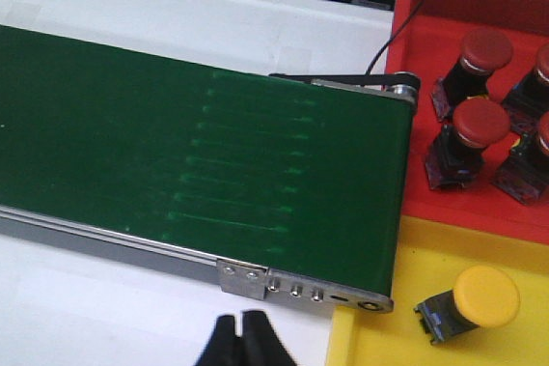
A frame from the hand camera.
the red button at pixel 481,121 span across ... 3.6 cm
